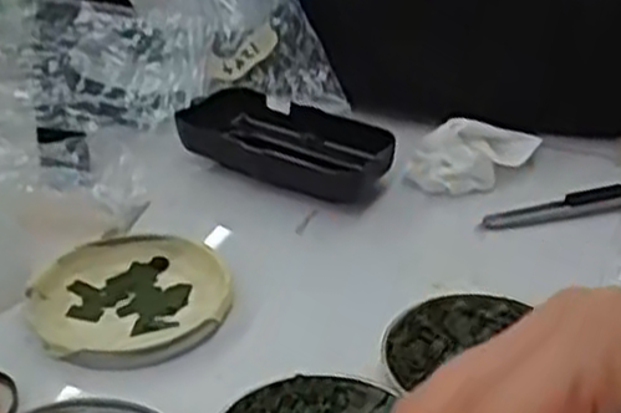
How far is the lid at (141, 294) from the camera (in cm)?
39.4
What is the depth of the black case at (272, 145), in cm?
48.4
